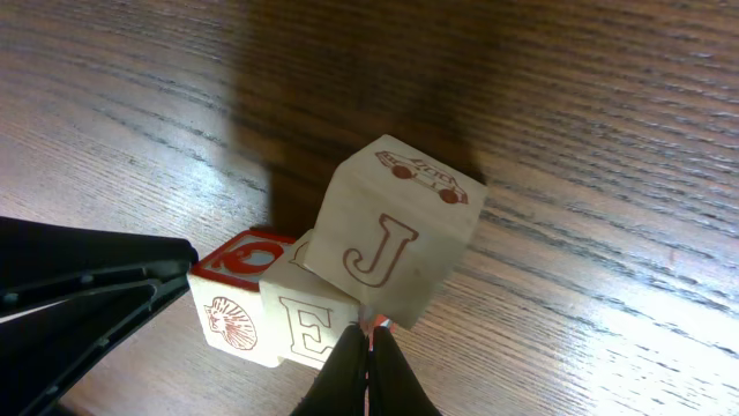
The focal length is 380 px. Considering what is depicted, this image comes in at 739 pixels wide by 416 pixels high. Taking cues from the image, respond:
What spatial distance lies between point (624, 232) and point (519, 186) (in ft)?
0.086

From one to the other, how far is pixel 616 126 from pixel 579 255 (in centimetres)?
3.3

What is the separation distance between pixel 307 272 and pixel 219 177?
0.187ft

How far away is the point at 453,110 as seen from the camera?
93 millimetres

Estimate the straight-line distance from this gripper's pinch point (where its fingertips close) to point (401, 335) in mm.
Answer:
40

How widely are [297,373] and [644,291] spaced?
137 millimetres

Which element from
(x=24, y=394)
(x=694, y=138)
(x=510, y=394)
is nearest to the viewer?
(x=694, y=138)

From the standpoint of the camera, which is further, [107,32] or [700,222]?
[107,32]

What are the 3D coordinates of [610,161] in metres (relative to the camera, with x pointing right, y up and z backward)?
(0.055, 0.010, -0.083)

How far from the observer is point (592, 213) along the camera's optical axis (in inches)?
3.51

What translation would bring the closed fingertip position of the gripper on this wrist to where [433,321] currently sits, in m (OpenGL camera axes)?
(0.022, -0.003, -0.028)

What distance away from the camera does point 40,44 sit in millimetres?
145

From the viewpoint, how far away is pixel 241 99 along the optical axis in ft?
0.385

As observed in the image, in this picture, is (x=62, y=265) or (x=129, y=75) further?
(x=129, y=75)

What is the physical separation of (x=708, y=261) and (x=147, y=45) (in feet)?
0.554

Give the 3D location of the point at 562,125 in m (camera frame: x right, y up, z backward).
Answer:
(0.044, 0.018, -0.084)

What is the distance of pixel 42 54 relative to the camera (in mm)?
148

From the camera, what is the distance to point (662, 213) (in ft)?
0.273

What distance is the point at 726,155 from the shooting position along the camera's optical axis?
75 mm

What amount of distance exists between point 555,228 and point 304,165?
7.4 cm

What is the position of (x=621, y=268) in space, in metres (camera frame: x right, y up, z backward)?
(0.063, -0.015, -0.092)

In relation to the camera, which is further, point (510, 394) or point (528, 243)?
point (510, 394)

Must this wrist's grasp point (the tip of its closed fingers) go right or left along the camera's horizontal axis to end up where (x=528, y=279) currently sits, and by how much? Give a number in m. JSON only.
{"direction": "right", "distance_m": 0.045}

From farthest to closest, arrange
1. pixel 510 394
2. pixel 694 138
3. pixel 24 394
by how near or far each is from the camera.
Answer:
pixel 510 394, pixel 24 394, pixel 694 138

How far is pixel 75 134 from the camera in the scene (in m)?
0.160

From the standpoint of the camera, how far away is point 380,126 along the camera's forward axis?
102 mm

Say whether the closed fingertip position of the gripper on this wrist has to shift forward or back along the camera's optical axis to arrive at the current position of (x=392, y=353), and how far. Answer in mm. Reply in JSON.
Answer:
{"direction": "back", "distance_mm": 19}
